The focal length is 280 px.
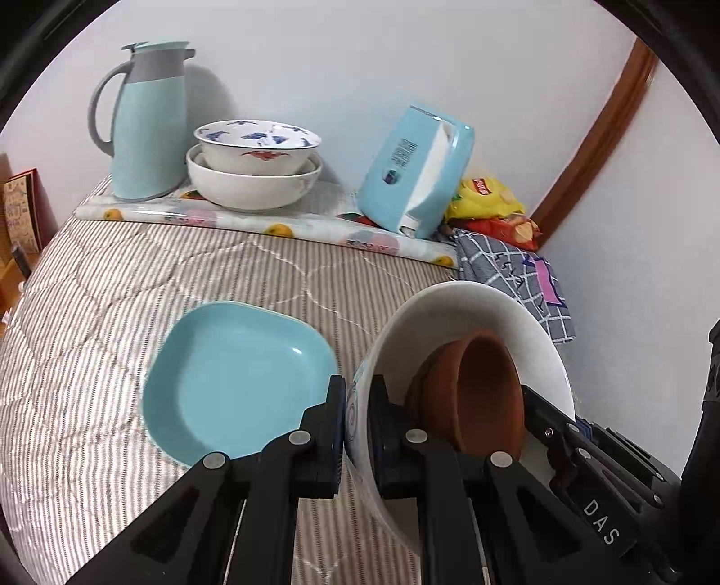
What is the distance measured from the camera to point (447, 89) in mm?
353

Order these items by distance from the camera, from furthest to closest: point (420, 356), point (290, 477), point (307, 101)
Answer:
point (307, 101), point (420, 356), point (290, 477)

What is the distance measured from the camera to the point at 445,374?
95 mm

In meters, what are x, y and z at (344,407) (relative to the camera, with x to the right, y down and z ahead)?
(-0.004, 0.033, 0.092)

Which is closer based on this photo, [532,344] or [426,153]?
[532,344]

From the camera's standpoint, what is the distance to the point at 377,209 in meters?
0.404

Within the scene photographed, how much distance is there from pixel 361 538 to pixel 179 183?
20.11 inches

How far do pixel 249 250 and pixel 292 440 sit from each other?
11.29 inches

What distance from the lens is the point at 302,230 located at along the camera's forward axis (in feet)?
1.106

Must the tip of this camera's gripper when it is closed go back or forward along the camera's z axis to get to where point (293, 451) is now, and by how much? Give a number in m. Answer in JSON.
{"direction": "back", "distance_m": 0.060}

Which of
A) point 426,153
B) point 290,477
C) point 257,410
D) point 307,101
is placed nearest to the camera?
point 290,477

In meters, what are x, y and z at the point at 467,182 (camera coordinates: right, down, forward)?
(0.221, -0.257, 0.472)

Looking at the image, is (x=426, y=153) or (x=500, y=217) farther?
(x=500, y=217)

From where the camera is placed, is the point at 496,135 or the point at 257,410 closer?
the point at 257,410

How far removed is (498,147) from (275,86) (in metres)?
0.450

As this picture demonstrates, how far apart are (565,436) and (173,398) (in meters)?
0.254

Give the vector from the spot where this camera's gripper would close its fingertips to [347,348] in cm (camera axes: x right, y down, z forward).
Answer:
(-0.8, 0.2, 15.0)

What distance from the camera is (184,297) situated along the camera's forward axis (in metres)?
0.248

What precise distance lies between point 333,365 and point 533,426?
6.11 inches

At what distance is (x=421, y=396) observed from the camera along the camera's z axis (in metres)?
0.108

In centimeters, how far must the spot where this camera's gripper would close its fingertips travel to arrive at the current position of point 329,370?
9.6

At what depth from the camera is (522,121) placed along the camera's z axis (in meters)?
0.396

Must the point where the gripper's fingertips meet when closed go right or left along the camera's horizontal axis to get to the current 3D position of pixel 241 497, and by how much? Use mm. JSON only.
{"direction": "left", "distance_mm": 34}

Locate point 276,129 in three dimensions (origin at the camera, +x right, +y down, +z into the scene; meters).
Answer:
(-0.130, -0.299, 0.367)

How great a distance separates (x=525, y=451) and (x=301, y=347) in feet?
0.629

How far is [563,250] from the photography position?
555 millimetres

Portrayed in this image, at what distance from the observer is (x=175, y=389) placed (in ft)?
0.586
